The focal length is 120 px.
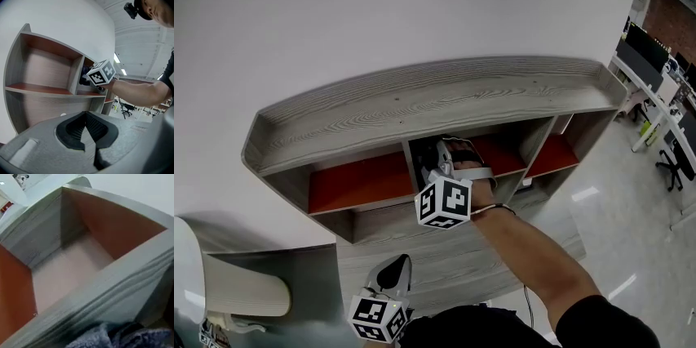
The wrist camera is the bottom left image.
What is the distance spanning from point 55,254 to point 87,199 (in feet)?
0.696

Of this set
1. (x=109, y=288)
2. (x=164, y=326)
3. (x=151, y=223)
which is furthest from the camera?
(x=164, y=326)

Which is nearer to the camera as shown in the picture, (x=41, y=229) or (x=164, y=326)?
(x=164, y=326)

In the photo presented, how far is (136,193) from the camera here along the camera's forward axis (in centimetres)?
43.8

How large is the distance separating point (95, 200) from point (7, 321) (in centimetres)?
21.1

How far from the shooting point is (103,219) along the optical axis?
0.169 m

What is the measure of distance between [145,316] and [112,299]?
0.068m

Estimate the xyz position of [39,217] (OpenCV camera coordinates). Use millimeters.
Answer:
(-117, -113, 314)

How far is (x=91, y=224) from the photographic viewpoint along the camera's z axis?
0.268 m

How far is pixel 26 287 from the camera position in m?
0.283

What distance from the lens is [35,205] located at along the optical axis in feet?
0.977

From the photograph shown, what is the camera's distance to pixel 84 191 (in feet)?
0.574

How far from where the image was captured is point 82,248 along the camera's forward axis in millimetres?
321

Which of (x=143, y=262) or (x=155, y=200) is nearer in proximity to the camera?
(x=143, y=262)

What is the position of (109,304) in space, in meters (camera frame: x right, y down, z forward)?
(0.011, 0.022, 0.059)

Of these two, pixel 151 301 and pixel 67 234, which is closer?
pixel 151 301

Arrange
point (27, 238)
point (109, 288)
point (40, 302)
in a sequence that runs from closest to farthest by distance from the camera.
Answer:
point (109, 288) → point (40, 302) → point (27, 238)

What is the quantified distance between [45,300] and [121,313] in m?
0.220

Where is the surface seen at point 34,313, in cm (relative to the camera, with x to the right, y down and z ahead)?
(-11.6, 10.6, 24.0)

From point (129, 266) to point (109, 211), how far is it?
0.316ft

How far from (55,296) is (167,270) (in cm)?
23.7

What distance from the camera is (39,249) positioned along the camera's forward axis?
354 mm

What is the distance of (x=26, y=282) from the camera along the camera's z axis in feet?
0.997
